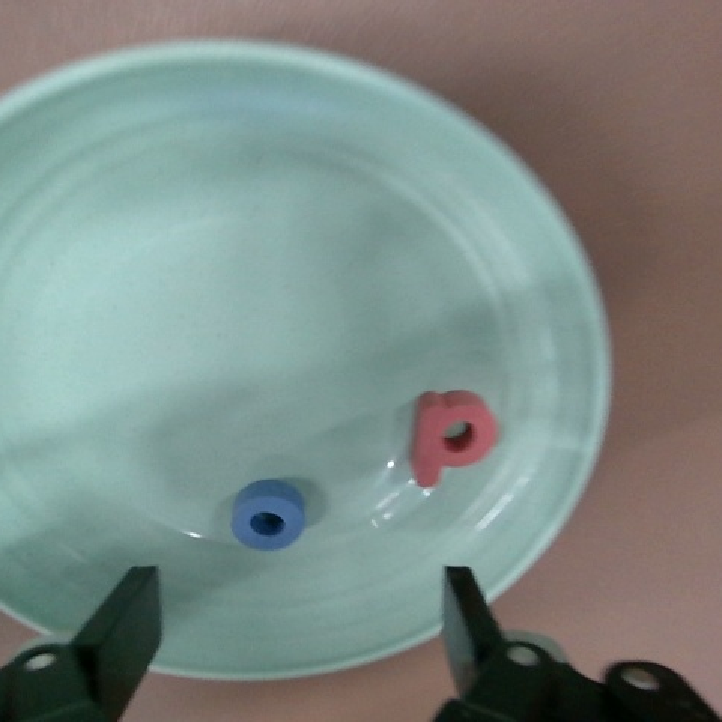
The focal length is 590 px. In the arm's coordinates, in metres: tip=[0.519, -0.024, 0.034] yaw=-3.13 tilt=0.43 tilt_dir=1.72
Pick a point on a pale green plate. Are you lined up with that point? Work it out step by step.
Pale green plate: at (185, 274)
Spot straight below the gripper: (300, 513)
Error right in the image ≈ -0.027 m
Error up in the image ≈ 0.079 m
Image right, in the arm's axes = (cos(yaw), sin(yaw)) = (cos(-3.13), sin(-3.13)) = (-1.000, -0.012)
Image up, in the arm's axes = (-sin(yaw), cos(yaw)) = (0.012, -1.000)
Move = error right × image right + error up × image up = -0.027 × (-1.000, -0.012) + 0.079 × (0.012, -1.000) = (0.028, -0.079) m
Target = tip + move = (0.519, -0.024) + (0.028, -0.079) = (0.547, -0.103) m
Distance to move = √(0.028² + (-0.079)²) = 0.084 m
Lined up (within 0.02 m)? 0.084 ≥ 0.02, so no
